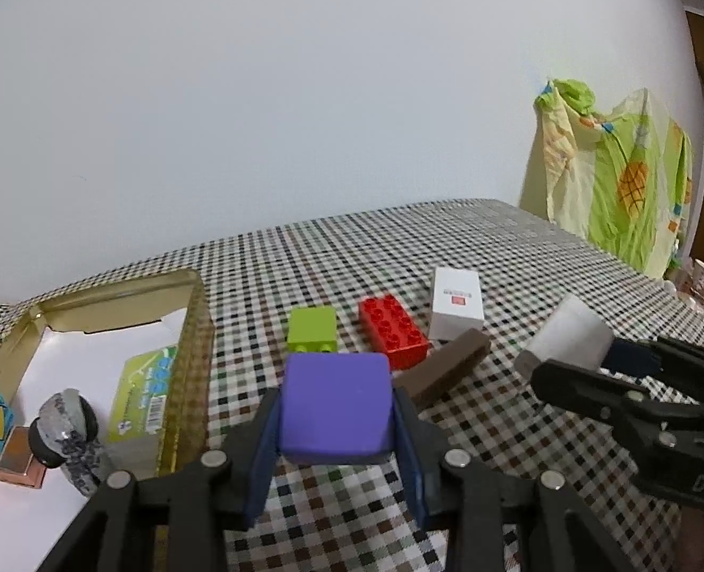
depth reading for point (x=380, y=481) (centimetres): 12.5
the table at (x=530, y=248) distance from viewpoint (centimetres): 35.3
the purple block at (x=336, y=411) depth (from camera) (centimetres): 9.7
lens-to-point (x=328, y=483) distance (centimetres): 12.5
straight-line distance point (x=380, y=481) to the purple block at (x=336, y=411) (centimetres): 5.8
